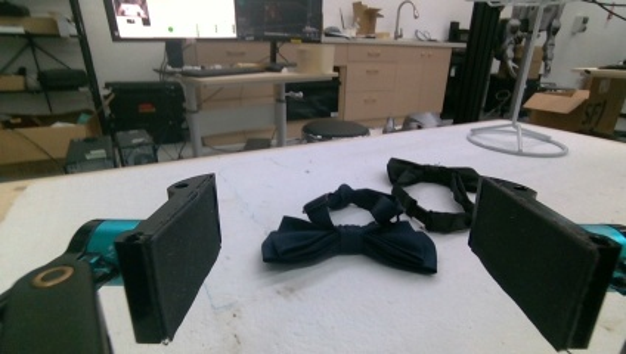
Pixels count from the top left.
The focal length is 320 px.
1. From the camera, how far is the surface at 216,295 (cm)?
18.7 centimeters, roughly.
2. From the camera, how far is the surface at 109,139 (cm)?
150.4 centimeters, roughly.
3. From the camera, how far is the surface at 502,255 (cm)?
8.6 centimeters, roughly.
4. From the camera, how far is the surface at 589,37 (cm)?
330.9 centimeters, roughly.
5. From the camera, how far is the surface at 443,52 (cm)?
328.8 centimeters, roughly.
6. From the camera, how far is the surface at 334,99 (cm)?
305.3 centimeters, roughly.
